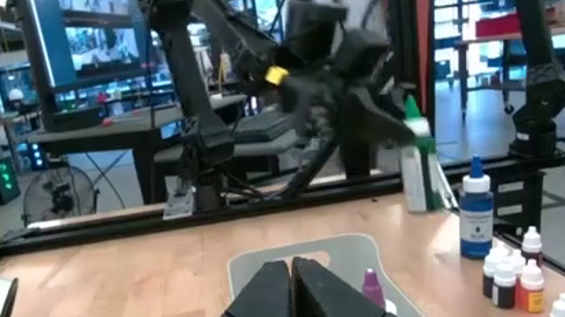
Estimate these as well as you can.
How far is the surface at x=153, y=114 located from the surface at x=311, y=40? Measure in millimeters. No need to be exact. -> Estimated: 722 mm.
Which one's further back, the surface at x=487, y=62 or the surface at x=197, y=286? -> Looks like the surface at x=487, y=62.
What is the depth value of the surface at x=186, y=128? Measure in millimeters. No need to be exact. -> I'd estimate 738 mm.
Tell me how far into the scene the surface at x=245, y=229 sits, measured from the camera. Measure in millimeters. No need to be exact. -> The depth is 711 mm.
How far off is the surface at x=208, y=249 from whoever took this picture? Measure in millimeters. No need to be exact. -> 649 mm or so.
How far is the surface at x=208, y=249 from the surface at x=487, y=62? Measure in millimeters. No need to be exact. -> About 4523 mm apart.
